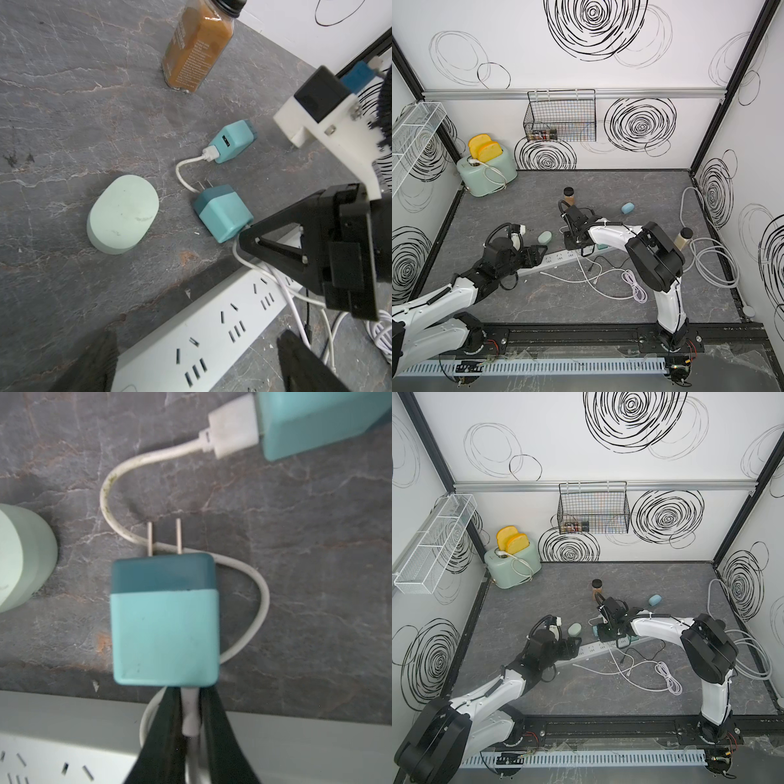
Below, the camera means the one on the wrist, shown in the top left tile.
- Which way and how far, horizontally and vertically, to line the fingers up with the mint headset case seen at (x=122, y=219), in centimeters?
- Adjust 5.2 cm to the left and 0.8 cm up.
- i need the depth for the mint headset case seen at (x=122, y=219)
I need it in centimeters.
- Close to 16.0 cm.
